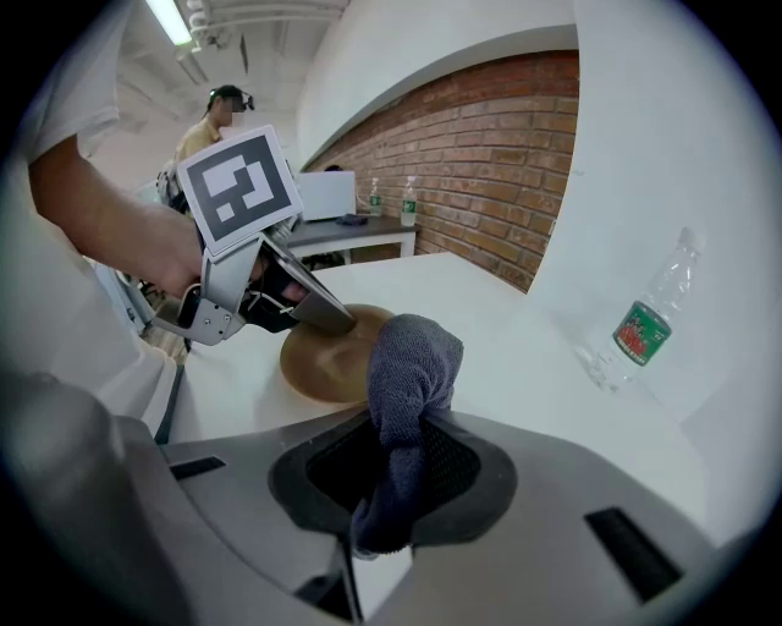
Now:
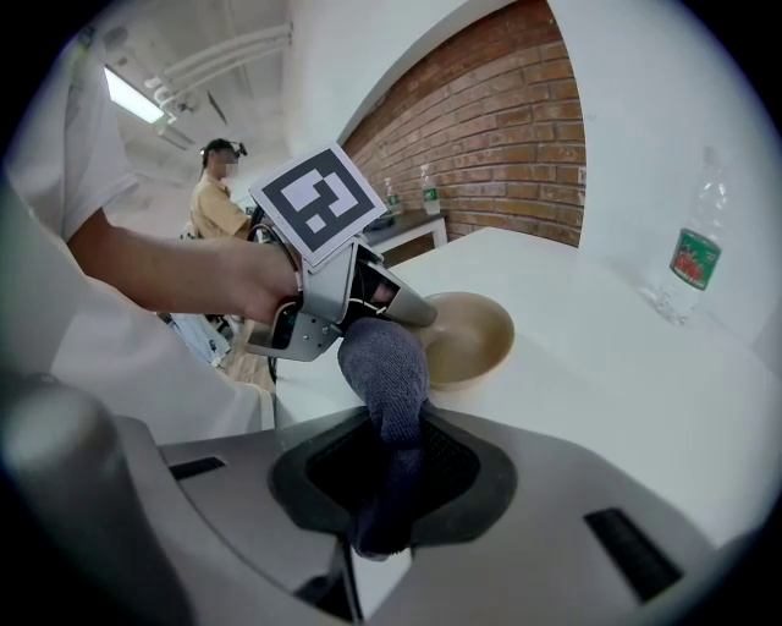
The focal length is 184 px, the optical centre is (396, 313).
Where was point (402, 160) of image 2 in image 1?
[394, 166]
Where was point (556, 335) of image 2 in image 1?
[467, 375]
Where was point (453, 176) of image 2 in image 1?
[435, 195]
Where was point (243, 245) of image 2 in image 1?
[171, 216]
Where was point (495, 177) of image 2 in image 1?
[472, 208]
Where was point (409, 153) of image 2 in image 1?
[403, 161]
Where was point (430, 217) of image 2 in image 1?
[403, 227]
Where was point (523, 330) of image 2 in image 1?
hidden
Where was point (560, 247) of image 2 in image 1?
[510, 290]
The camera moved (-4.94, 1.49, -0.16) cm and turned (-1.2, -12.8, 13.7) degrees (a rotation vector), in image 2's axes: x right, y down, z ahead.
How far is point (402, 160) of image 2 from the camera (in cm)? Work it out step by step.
Same point in image 1: (394, 166)
Lens distortion: too large to triangulate
Depth: about 84.1 cm
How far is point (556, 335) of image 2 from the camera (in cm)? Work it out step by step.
Same point in image 1: (467, 375)
Lens distortion: too large to triangulate
Depth: about 17.0 cm
